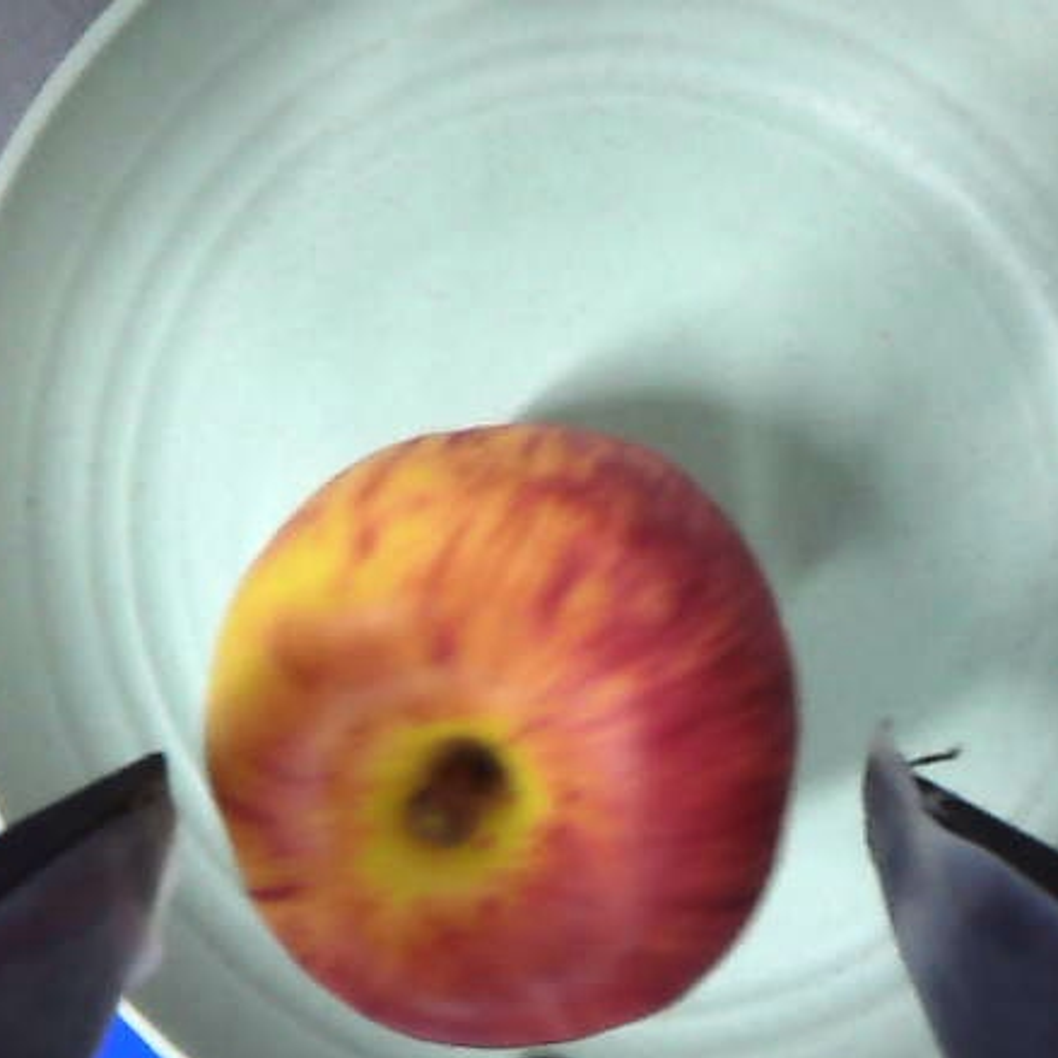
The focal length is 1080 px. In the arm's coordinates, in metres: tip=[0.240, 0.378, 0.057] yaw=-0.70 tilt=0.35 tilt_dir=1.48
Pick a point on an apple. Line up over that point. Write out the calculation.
Apple: at (504, 738)
Spot straight below the gripper: (526, 784)
Gap right in the picture ≈ 0.002 m
Gap up in the picture ≈ 0.011 m
Picture right, in the arm's axes = (cos(yaw), sin(yaw)) = (cos(-0.70), sin(-0.70)) = (0.765, -0.644)
Picture up, in the arm's axes = (-sin(yaw), cos(yaw)) = (0.644, 0.765)
Move = gap right · picture right + gap up · picture up = 0.002 · (0.765, -0.644) + 0.011 · (0.644, 0.765) = (0.009, 0.007) m
New position = tip + move = (0.240, 0.378) + (0.009, 0.007) = (0.249, 0.385) m
Length of the move = √(0.009² + 0.007²) = 0.011 m
Lined up already (within 0.02 m)? 0.011 < 0.02, so yes
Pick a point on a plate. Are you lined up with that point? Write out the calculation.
Plate: at (704, 292)
Spot straight below the gripper: (526, 784)
Gap right in the picture ≈ 0.018 m
Gap up in the picture ≈ 0.065 m
Picture right, in the arm's axes = (cos(yaw), sin(yaw)) = (cos(-0.70), sin(-0.70)) = (0.765, -0.644)
Picture up, in the arm's axes = (-sin(yaw), cos(yaw)) = (0.644, 0.765)
Move = gap right · picture right + gap up · picture up = 0.018 · (0.765, -0.644) + 0.065 · (0.644, 0.765) = (0.056, 0.038) m
New position = tip + move = (0.240, 0.378) + (0.056, 0.038) = (0.296, 0.416) m
Length of the move = √(0.056² + 0.038²) = 0.068 m
Lined up (within 0.02 m)? 0.068 ≥ 0.02, so no
